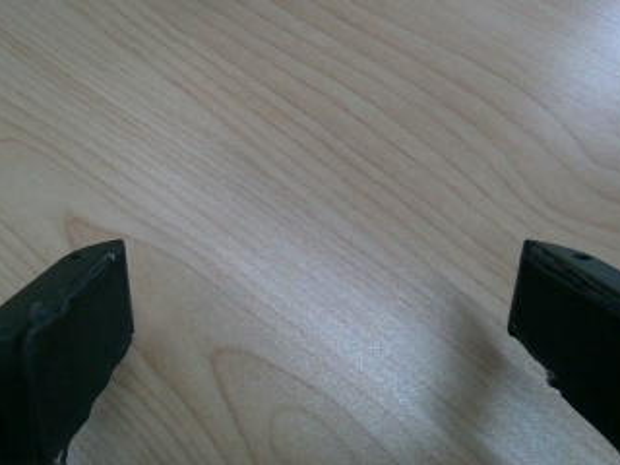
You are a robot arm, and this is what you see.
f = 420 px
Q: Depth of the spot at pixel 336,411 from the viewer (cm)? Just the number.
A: 10.0
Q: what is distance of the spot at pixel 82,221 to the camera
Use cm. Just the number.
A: 11.6
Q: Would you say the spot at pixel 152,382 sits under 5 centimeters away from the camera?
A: no
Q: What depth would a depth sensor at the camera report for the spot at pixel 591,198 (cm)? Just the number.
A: 13.2
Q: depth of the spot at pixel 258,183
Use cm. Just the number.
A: 12.6
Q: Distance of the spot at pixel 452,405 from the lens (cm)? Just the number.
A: 10.2
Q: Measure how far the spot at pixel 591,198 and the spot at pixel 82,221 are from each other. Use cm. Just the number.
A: 15.1
